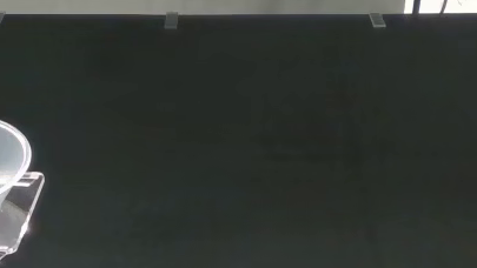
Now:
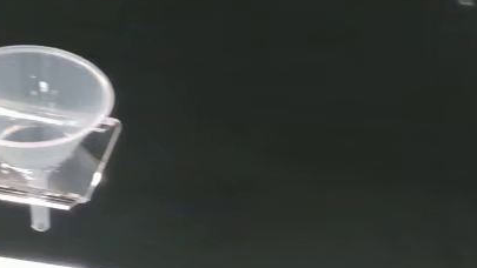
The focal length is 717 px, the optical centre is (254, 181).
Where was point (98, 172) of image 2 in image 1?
[25, 223]
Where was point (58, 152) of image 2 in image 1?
out of view
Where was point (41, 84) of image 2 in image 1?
out of view
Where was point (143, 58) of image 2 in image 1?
[77, 111]
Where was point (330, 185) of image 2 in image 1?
[263, 210]
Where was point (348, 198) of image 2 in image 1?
[280, 221]
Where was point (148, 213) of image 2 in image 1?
[92, 257]
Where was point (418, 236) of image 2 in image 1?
[348, 249]
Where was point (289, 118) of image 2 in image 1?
[220, 152]
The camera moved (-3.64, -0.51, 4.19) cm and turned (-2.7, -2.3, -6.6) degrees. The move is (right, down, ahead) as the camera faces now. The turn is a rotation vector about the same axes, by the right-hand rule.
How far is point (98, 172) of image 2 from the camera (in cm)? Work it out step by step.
In image 1: (25, 223)
Lens distortion: small
Without the rotation = (25, 223) rotated by (2.7, 2.3, 6.6) degrees = (55, 164)
Parallax in x = 55 - 98 = -43 px
Pixels from centre = 55 - 254 = -199 px
Depth = (focal length × move right - pixels from centre × move ahead) / parallax = (717 × (-3.64) - (-199) × 4.19) / (-43) = (-2609.88 - (-833.81)) / (-43) = -1776.07 / (-43) = 41.3 cm
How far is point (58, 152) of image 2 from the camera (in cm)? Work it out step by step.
In image 1: out of view, so can't triangulate
Depth ≈ 39.3 cm
